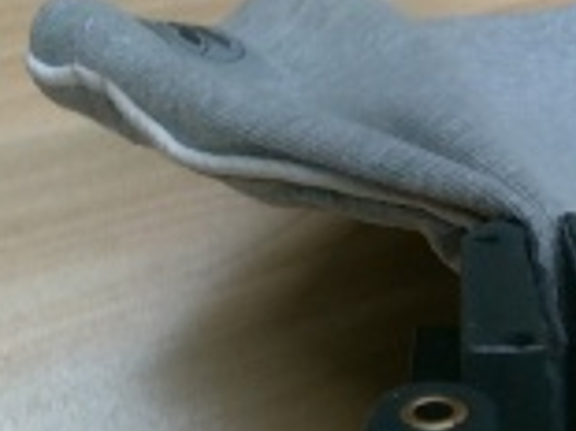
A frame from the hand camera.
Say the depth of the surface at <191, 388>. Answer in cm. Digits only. 19.7
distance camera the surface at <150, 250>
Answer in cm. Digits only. 21.4
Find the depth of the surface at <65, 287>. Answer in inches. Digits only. 8.2
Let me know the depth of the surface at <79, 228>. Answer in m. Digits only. 0.217
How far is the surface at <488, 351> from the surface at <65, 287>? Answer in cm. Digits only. 15.0
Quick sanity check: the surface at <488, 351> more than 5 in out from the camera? no
